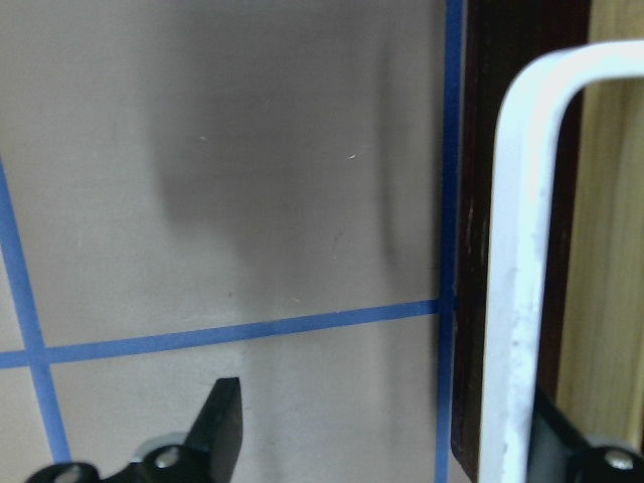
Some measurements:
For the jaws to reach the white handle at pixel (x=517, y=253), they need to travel 4 cm right, 4 cm up and 2 cm back.
